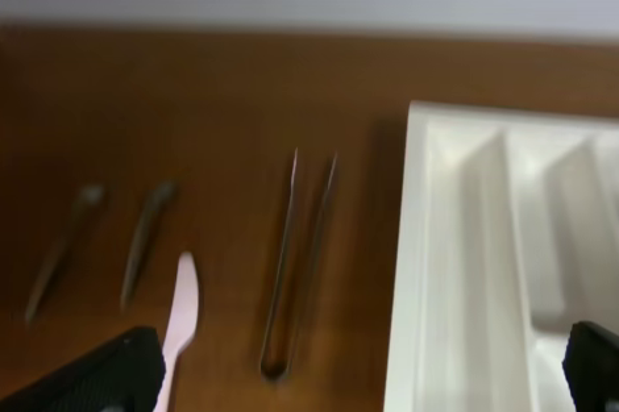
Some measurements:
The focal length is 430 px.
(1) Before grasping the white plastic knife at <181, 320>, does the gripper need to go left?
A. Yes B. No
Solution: A
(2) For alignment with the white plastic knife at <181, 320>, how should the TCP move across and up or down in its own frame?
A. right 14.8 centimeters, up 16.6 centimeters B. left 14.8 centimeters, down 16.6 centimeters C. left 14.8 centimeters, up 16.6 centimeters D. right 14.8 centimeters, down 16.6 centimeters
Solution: B
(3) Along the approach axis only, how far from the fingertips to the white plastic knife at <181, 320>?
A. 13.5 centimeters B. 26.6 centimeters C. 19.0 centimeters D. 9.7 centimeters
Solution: C
